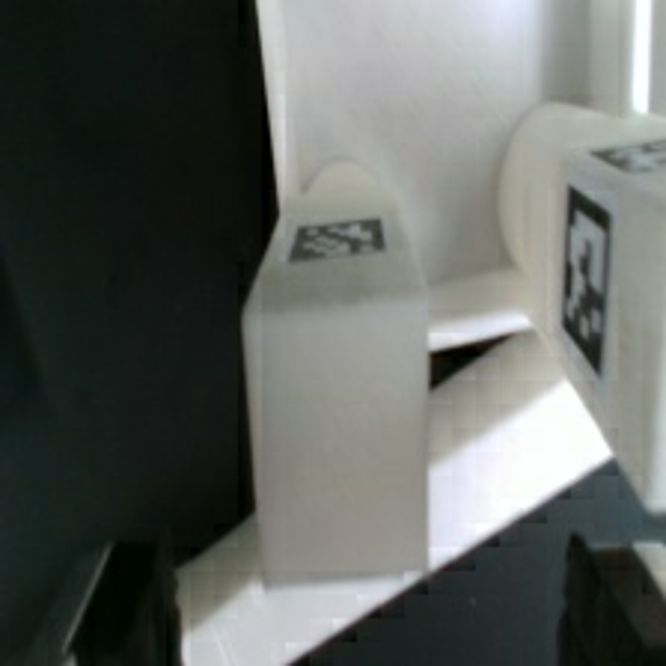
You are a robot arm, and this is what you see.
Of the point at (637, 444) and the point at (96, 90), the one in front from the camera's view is the point at (637, 444).
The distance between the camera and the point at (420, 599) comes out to 7 in.
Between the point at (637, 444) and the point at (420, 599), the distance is 5 in.
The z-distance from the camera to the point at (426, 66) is 6 in.
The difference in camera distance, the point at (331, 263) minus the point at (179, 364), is -3 in.
